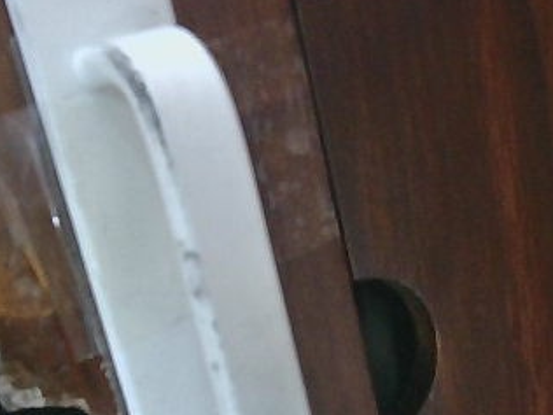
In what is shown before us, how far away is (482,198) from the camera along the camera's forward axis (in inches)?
7.80

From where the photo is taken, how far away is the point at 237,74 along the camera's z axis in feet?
0.543

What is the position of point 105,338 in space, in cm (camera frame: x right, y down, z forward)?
(-3.2, 2.5, 15.3)

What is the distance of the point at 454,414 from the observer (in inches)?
7.83

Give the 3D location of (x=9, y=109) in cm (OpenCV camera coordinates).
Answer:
(-4.7, -1.7, 14.3)

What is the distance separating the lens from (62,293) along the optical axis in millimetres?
149

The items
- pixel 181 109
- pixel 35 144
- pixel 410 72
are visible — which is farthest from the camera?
pixel 410 72

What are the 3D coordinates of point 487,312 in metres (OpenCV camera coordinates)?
(0.051, 0.025, 0.201)

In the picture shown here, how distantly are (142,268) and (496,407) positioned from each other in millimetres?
104

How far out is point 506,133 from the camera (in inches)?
7.87

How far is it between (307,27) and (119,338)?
7.5 centimetres

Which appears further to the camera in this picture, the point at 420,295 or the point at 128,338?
the point at 420,295

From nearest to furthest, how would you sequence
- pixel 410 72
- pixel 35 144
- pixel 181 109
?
pixel 181 109, pixel 35 144, pixel 410 72

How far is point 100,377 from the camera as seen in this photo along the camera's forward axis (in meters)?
0.153

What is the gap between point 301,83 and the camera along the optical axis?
0.173m

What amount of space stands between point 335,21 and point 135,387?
86 mm

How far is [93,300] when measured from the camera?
0.496 ft

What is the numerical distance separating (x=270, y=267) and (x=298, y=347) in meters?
0.049

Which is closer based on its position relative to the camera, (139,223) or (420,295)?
(139,223)

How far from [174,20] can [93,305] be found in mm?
56

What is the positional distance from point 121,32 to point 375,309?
0.083 m

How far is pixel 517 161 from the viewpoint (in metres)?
0.202

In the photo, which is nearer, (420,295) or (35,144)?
(35,144)
